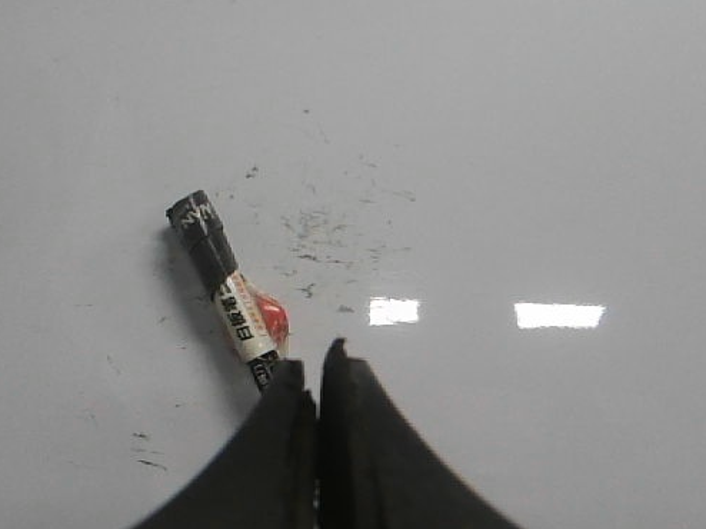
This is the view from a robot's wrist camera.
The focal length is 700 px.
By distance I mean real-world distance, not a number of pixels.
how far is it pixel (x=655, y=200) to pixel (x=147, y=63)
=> 262 mm.
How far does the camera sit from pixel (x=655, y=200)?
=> 356 mm.
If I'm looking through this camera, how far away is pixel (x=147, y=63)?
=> 347 mm.
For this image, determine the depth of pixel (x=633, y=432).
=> 342 mm.
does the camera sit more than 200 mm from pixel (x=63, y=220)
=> Yes.
